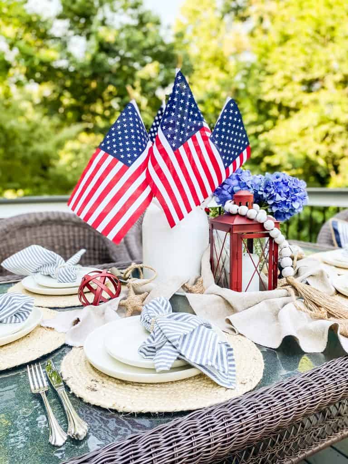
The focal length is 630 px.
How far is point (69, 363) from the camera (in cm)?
126.0
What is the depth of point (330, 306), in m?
1.454
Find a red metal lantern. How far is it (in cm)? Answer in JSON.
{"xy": [243, 250], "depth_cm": 160.6}
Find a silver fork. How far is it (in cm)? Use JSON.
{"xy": [42, 389], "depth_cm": 116.3}
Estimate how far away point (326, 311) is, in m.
1.448
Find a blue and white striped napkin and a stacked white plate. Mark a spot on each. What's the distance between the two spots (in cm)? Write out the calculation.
Blue and white striped napkin: pixel (186, 343), depth ~ 119.3 cm
Stacked white plate: pixel (127, 356), depth ~ 120.1 cm
Gap in the image plane ~ 11.6 cm
Depth gap = 120.1 - 119.3 = 0.8 cm
Straight-line distance = sqrt(gap in the image plane**2 + depth gap**2) = sqrt(11.6**2 + 0.8**2) = 11.6 cm
